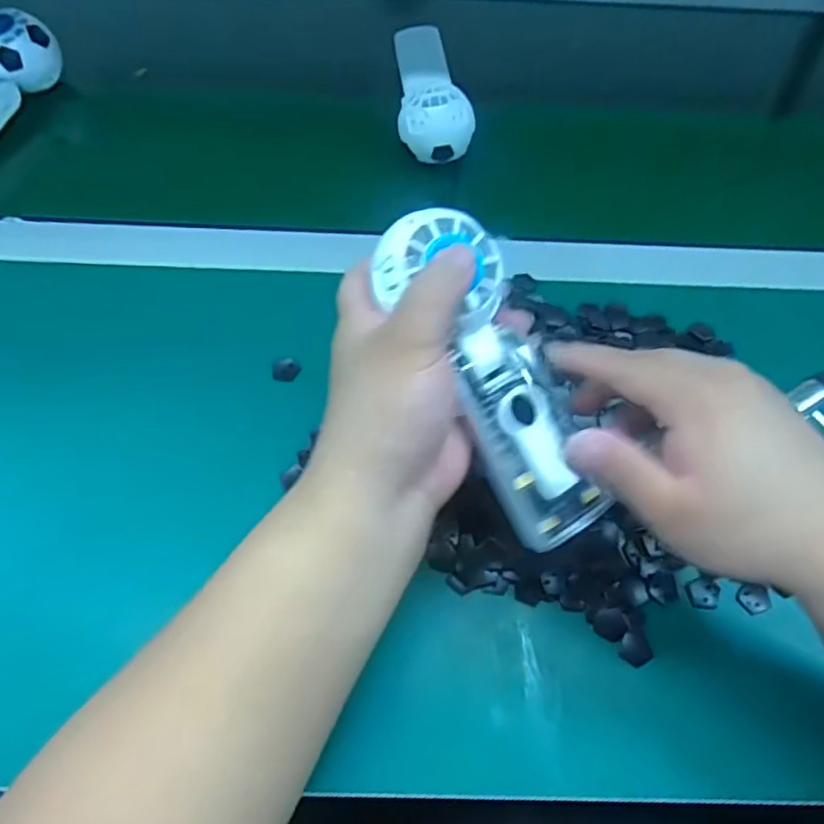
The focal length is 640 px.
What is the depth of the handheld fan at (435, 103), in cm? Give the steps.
Endpoints: (432, 25), (437, 165)
Actual size ≈ 12.4 cm
Size in the image = sqrt((437 - 432)^2 + (165 - 25)^2) = 140 px
Distance from the camera = focal length * actual size / size in the image = 640 * 12.4 / 140 = 56.7 cm
